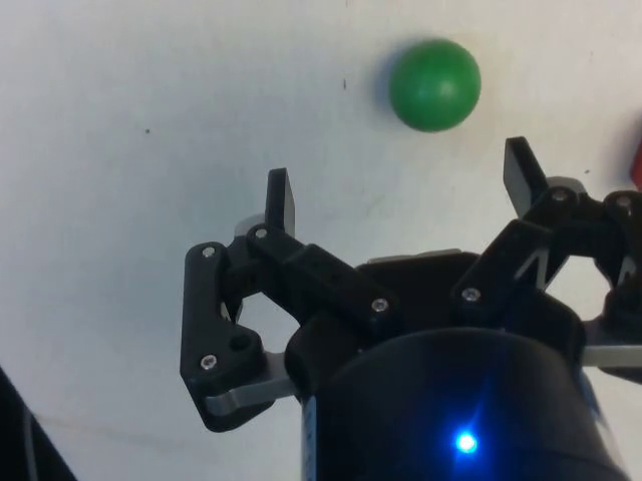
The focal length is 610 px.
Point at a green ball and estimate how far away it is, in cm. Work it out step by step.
Position in the image: (435, 79)
Endpoints: (389, 85), (479, 85)
Apparent size = 479 - 389 = 90 px
True size: about 4.3 cm
Distance = focal length * true size / apparent size = 610 * 4.3 / 90 = 29.1 cm
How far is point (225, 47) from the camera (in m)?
0.313
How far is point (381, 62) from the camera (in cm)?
31.6
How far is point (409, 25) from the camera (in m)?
0.304
